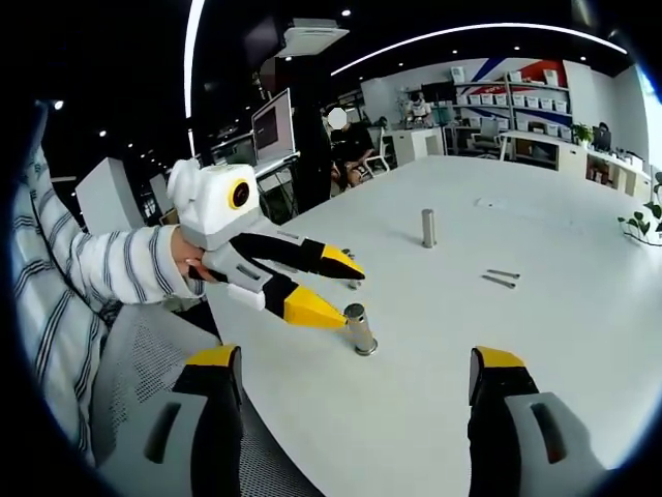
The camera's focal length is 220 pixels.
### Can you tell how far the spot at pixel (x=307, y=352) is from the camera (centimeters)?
The camera sees the spot at pixel (x=307, y=352) at a depth of 24.3 cm.

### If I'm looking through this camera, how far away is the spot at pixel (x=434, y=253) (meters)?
Along the camera's viewing axis, the spot at pixel (x=434, y=253) is 0.343 m out.

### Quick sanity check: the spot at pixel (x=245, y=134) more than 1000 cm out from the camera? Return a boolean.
False

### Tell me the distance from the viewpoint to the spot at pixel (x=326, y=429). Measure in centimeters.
The z-distance from the camera to the spot at pixel (x=326, y=429) is 15.8 cm.

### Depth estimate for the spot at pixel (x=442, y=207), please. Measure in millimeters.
Along the camera's viewing axis, the spot at pixel (x=442, y=207) is 479 mm out.

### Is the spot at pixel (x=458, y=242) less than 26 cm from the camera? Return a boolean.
False

